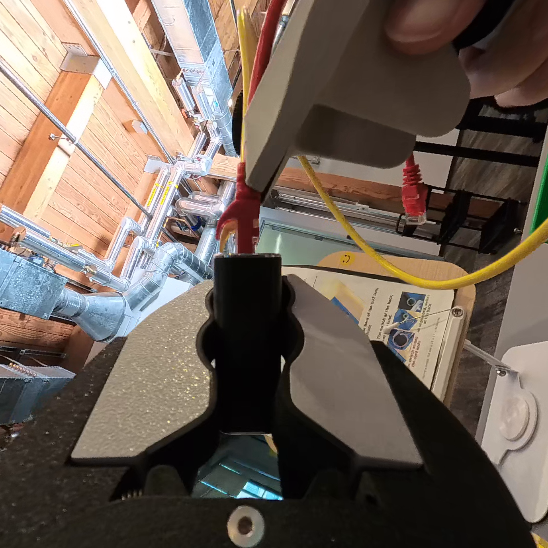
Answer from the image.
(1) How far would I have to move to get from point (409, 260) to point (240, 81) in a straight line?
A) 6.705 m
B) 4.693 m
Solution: B
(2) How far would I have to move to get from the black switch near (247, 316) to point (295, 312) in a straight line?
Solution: 0.017 m
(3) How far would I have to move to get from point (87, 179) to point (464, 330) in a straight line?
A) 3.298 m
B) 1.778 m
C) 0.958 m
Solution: A
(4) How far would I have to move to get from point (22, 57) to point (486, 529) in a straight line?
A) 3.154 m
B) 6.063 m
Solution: A
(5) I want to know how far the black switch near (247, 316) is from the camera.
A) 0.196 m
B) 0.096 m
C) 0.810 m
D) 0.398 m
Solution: B
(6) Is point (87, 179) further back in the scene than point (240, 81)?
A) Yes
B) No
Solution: B
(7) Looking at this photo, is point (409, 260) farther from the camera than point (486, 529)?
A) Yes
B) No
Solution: A
